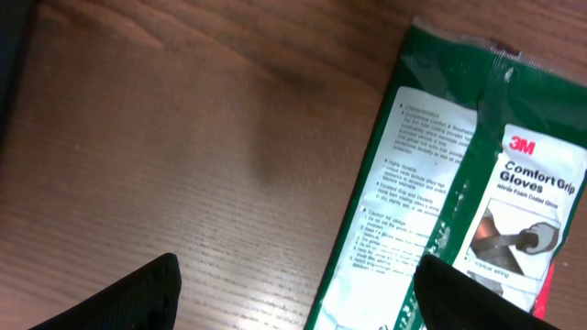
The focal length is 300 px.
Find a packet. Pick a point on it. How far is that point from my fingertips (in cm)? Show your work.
Where the fingertips would meet: at (293, 270), depth ≈ 9.5 cm
Packet: at (470, 186), depth ≈ 18.0 cm
Forward = object depth − fingertip depth = 18.0 − 9.5 = 8.5 cm
Right of the fingertips ≈ 10.7 cm
Down from the fingertips ≈ -2.1 cm
Total distance = √(forward² + right² + down²) = √(8.5² + 10.7² + (-2.1)²) = 13.8 cm
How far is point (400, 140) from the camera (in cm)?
18.1
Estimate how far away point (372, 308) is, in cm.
19.2
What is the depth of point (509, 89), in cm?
17.8
